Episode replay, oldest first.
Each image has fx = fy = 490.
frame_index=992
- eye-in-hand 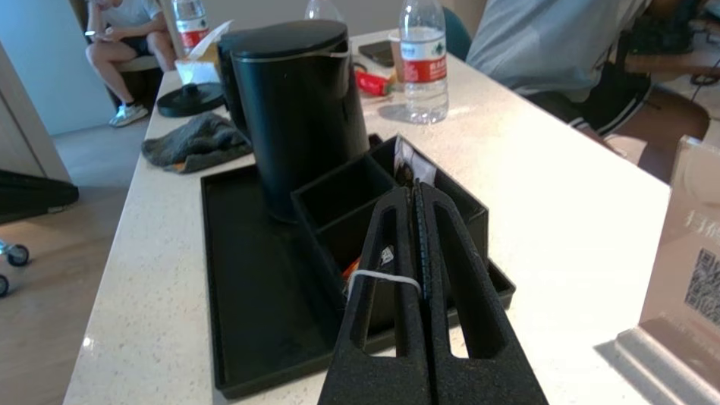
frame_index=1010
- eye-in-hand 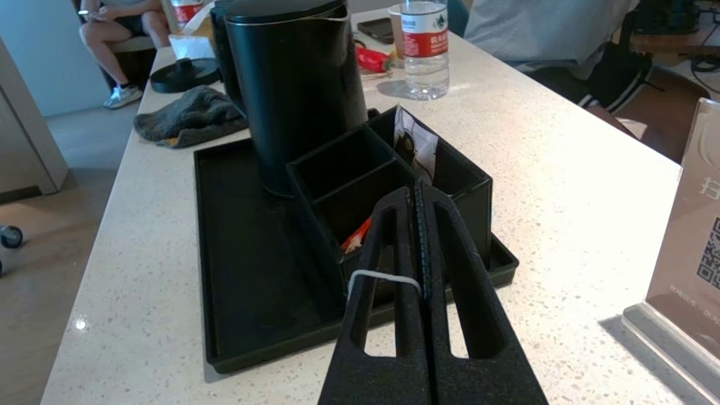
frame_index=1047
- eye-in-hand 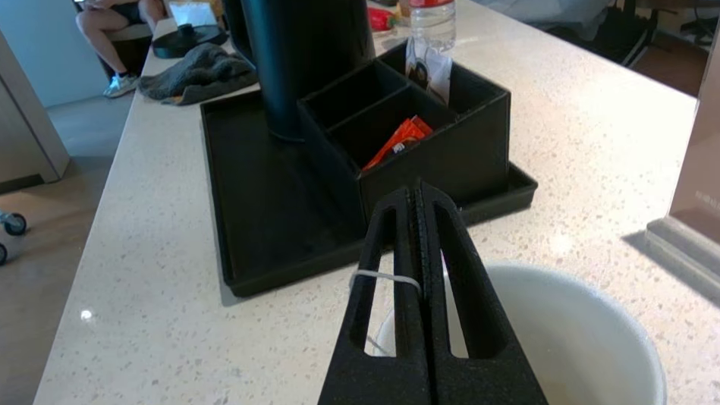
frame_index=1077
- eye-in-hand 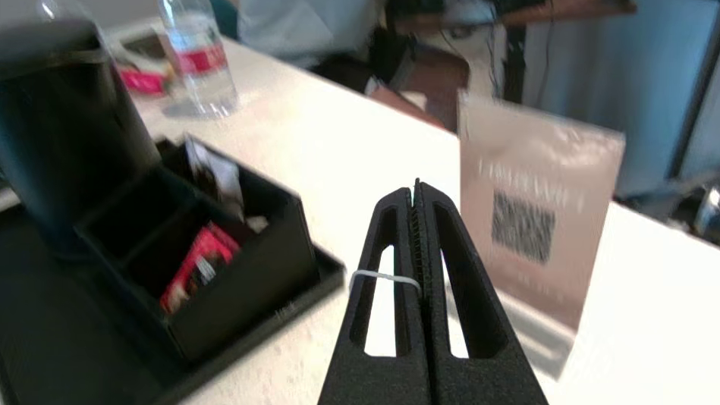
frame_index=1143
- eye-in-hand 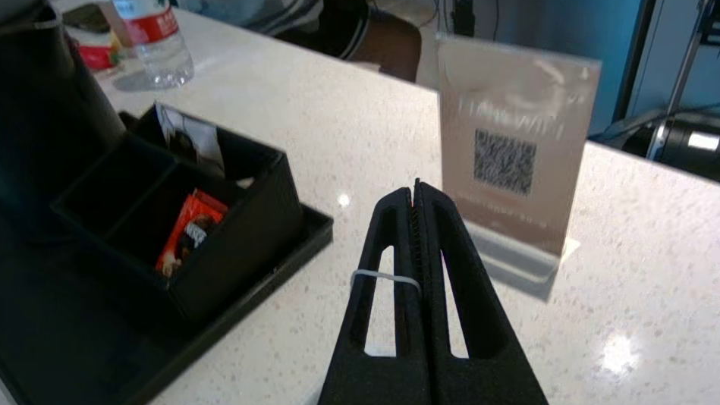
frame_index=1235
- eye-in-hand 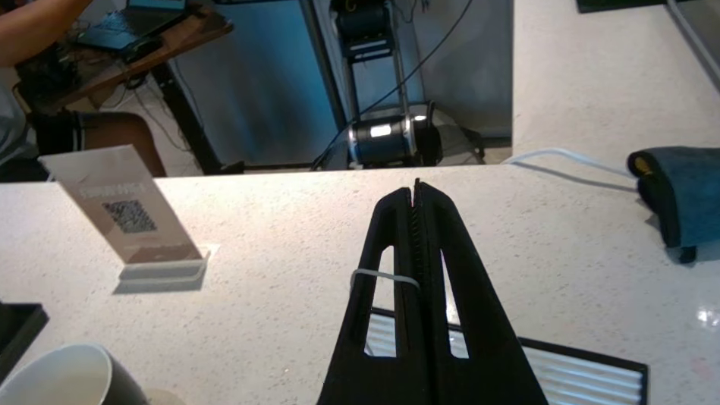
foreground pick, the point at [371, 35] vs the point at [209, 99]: The point at [371, 35]
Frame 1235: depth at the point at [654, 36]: 0.677 m
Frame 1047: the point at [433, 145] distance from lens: 0.328 m
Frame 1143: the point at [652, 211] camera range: 0.381 m
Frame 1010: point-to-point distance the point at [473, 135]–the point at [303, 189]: 0.270 m
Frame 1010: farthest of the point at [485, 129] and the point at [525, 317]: The point at [485, 129]
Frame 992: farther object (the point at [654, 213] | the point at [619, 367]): The point at [654, 213]
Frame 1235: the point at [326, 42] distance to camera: 1.677 m
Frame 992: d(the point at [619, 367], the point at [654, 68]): 0.846 m
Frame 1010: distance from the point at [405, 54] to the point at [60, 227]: 2.024 m
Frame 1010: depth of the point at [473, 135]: 0.599 m
